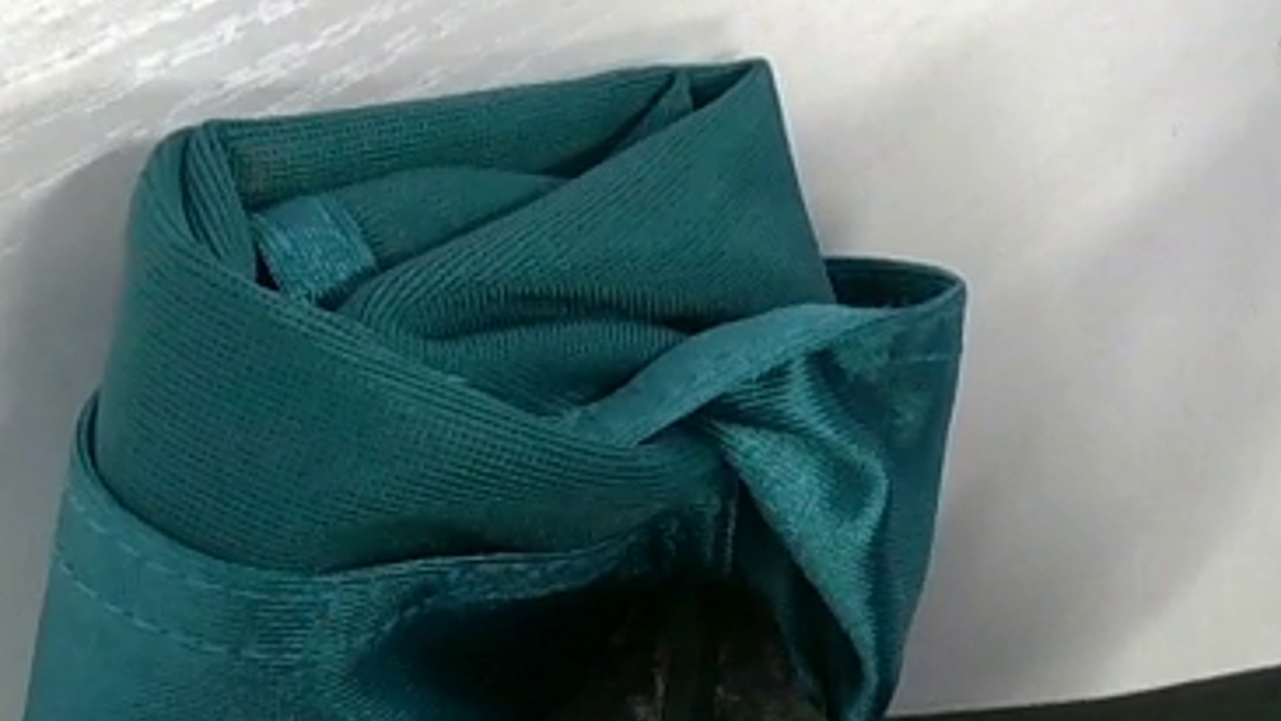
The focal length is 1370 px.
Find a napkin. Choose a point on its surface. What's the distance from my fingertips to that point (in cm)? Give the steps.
Where the fingertips would meet: at (704, 613), depth ≈ 14.9 cm
Napkin: at (467, 355), depth ≈ 11.4 cm
Ahead = object depth - fingertip depth = 11.4 - 14.9 = -3.5 cm
Right of the fingertips ≈ -1.8 cm
Down from the fingertips ≈ -2.5 cm
Total distance = √(ahead² + right² + down²) = √((-3.5)² + (-1.8)² + (-2.5)²) = 4.7 cm
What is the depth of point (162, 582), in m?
0.104
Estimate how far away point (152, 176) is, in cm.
10.6
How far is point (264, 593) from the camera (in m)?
0.105
